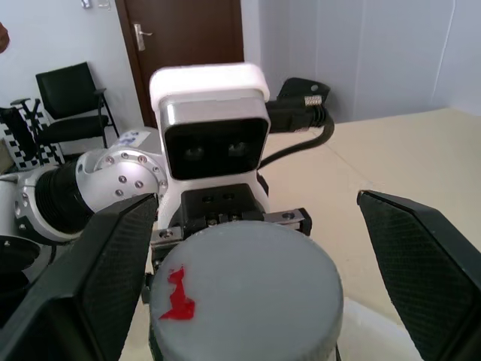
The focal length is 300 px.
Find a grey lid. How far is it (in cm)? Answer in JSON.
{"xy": [264, 287], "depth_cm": 7.3}
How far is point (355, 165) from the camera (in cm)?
51.4
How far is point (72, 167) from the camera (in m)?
0.220
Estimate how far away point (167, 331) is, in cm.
6.5
